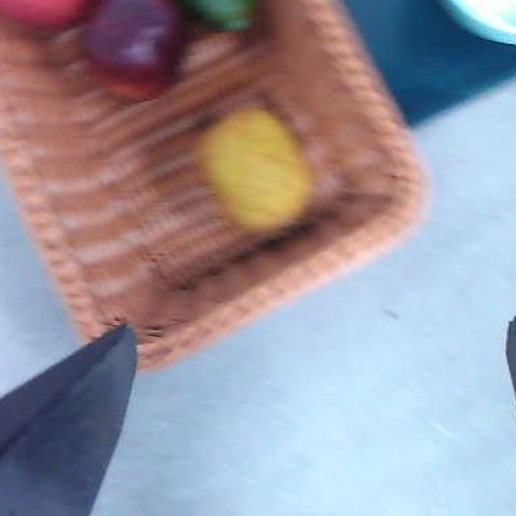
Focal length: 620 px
Q: Estimate how far the purple fruit @ column 130, row 38 lies from the wicker basket @ column 55, row 216 in the physical scene.
A: 10.3 cm
Q: How far should the jaws open to grab the golden fruit?
A: 5.5 cm
